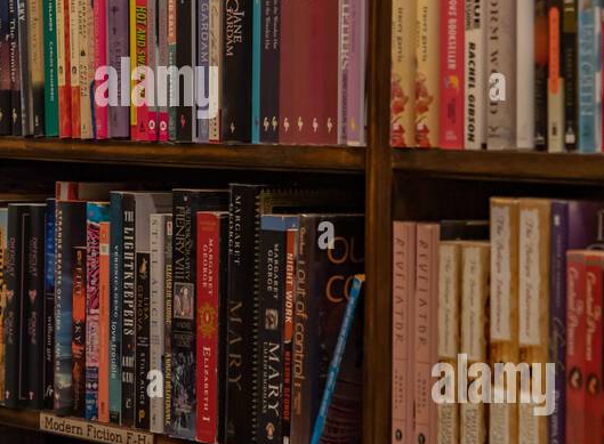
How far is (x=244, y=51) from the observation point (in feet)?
7.04

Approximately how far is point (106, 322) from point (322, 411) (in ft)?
1.23

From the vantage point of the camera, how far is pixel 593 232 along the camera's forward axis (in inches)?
72.6

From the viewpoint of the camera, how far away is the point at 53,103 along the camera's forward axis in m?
2.38

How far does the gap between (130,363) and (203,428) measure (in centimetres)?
15

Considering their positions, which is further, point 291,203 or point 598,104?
point 291,203

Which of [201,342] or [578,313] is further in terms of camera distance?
[201,342]

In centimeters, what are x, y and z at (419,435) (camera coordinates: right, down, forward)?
(13, 23, 198)

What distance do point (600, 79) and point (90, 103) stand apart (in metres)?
0.78

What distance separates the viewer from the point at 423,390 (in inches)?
77.5

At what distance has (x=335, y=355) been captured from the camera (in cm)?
206

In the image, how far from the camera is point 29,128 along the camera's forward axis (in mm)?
2408

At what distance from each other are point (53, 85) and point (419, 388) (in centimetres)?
72

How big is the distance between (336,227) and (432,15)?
0.28 metres

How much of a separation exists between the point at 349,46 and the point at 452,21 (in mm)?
145

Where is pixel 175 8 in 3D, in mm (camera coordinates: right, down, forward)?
(-157, -265, 2209)

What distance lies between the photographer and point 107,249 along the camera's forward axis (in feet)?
7.56

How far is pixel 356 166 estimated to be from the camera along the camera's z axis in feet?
6.64

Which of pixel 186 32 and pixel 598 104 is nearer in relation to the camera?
pixel 598 104

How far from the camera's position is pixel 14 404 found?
2.43m

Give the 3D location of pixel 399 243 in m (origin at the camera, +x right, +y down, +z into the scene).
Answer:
(0.11, 0.02, 1.99)
